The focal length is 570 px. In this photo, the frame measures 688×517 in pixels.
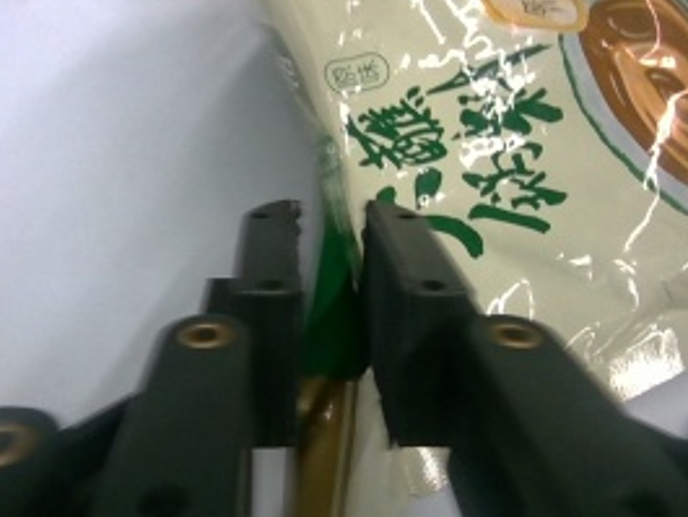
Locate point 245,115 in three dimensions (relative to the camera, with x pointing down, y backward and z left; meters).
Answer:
(-0.035, -0.137, 0.024)

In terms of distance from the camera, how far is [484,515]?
0.069 metres

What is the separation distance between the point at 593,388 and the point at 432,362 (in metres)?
0.022

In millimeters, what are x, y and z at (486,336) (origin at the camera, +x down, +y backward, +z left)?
(10, -76, -19)

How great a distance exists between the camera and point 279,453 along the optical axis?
0.099 meters

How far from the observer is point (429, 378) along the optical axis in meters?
0.082

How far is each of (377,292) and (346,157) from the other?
4.2cm

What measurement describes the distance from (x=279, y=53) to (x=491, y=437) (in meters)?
0.108

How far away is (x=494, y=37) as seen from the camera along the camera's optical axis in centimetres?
13.9

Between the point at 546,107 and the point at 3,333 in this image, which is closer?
the point at 3,333

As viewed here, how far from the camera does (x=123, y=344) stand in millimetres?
110

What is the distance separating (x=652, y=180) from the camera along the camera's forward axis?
138 millimetres

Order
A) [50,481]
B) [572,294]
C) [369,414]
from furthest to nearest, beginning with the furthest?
[572,294]
[369,414]
[50,481]

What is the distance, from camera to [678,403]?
0.135 metres

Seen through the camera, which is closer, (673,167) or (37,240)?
(37,240)

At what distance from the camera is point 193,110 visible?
135 mm

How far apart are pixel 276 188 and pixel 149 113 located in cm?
3.6

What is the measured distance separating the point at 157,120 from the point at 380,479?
9.3 cm

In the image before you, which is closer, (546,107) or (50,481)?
(50,481)

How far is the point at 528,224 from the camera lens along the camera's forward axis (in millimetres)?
124

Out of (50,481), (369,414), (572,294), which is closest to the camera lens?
(50,481)

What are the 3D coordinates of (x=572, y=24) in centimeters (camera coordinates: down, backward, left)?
(-5.5, -13.9, -5.3)

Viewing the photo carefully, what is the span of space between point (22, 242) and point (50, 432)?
0.225 feet
